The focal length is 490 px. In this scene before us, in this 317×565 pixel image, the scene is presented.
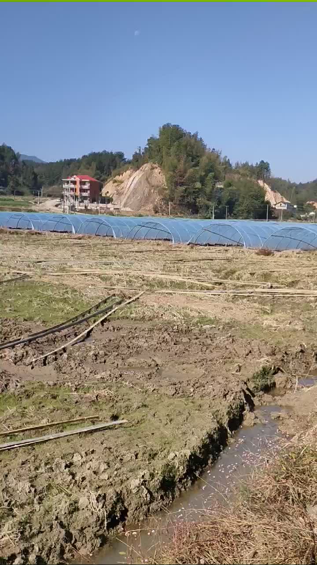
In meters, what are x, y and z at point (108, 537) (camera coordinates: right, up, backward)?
(-0.41, -2.10, -4.08)

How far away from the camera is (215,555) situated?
11.5 feet

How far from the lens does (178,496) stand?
470cm

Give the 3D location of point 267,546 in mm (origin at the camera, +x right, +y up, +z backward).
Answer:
(779, -1877, -3520)

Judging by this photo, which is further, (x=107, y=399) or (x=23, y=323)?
(x=23, y=323)

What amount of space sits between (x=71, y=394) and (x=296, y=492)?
3.36 metres

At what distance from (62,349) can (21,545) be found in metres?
4.97

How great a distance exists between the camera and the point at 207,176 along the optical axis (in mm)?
69375

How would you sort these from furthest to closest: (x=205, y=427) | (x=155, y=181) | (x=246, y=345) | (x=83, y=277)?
(x=155, y=181) > (x=83, y=277) > (x=246, y=345) > (x=205, y=427)

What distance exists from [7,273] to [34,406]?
10.2 m

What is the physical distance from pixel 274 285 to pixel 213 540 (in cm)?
1196

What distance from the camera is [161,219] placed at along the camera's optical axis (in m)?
40.3

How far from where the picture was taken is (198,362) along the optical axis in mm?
8219

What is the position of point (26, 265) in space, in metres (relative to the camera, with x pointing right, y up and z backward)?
(-4.66, 0.60, -17.39)

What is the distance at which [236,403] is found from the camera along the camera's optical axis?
260 inches

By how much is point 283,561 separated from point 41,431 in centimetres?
301

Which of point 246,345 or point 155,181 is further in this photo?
point 155,181

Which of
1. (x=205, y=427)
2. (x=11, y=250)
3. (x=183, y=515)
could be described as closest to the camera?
(x=183, y=515)

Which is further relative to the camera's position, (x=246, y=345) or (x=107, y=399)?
(x=246, y=345)

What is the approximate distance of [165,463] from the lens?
489 centimetres

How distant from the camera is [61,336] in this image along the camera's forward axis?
30.9ft

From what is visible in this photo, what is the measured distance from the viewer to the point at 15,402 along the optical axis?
6309 mm

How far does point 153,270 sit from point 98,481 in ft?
41.0
